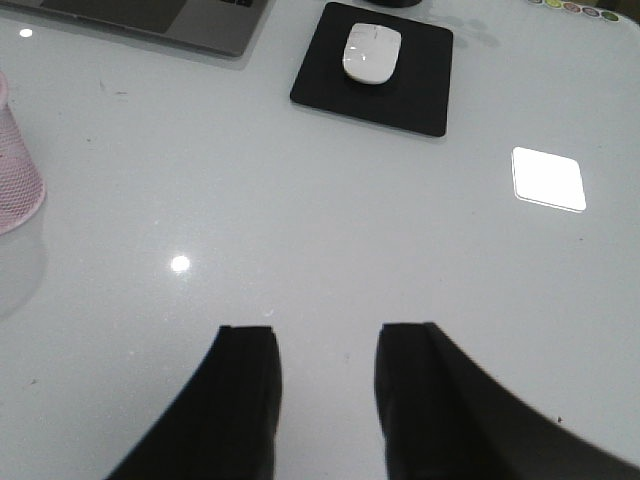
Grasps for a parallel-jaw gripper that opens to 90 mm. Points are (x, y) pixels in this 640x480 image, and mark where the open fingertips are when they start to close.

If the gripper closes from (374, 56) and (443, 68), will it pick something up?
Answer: No

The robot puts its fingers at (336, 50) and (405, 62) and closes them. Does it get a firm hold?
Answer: Yes

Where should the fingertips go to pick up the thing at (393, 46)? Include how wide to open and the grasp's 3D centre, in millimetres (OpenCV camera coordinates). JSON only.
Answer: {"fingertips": [[335, 53], [403, 70]], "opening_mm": 78, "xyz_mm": [59, -186, 551]}

